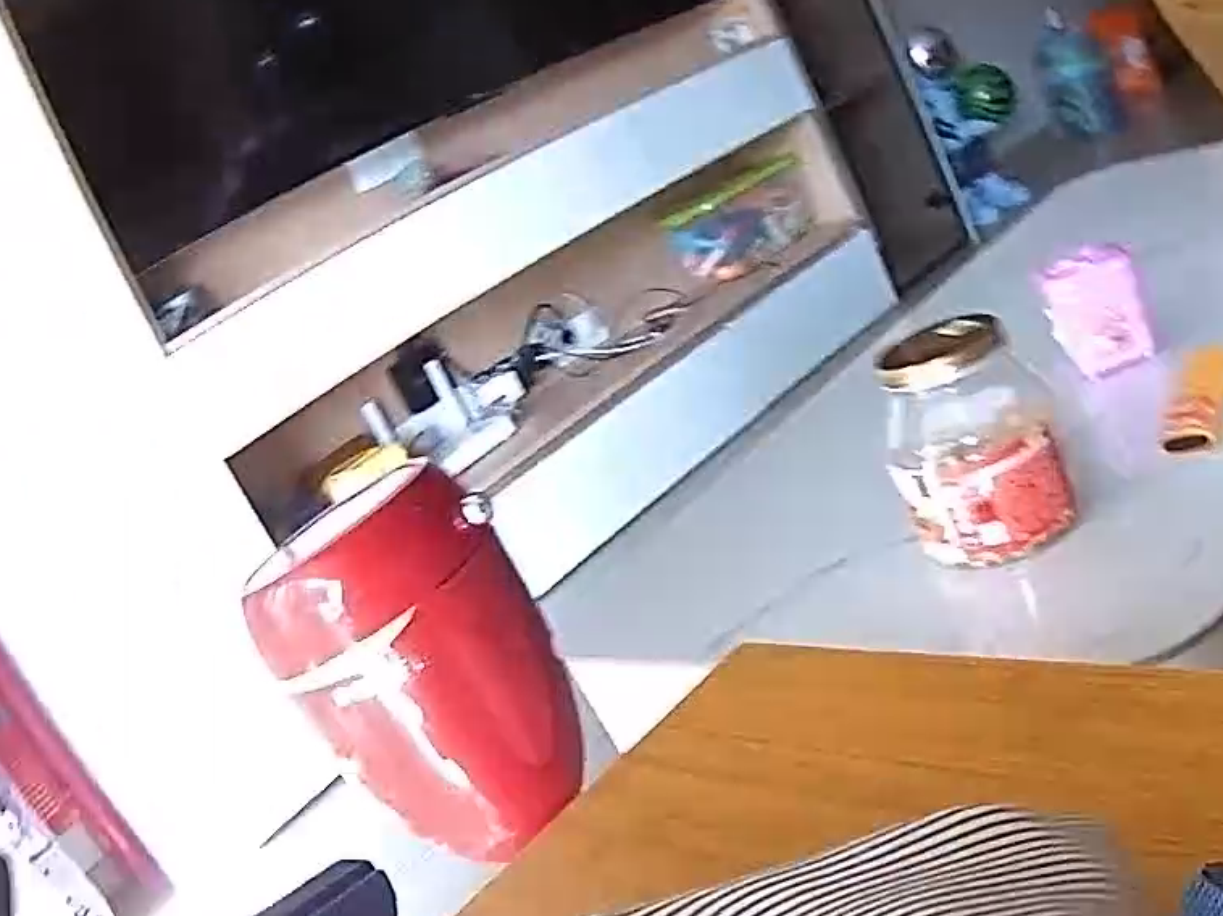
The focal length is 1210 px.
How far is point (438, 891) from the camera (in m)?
1.474
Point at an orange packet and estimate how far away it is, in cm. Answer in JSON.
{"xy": [1204, 378], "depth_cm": 85.6}
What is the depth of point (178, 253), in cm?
179.5
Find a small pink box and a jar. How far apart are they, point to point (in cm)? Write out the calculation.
Small pink box: at (1096, 312), depth: about 92.6 cm
Jar: at (972, 421), depth: about 72.9 cm
Offset across the image: about 18.0 cm
Depth offset = 92.6 - 72.9 = 19.7 cm
Total distance = sqrt(offset across the image^2 + depth offset^2) = sqrt(18.0^2 + 19.7^2) = 26.7 cm
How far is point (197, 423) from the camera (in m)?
1.712
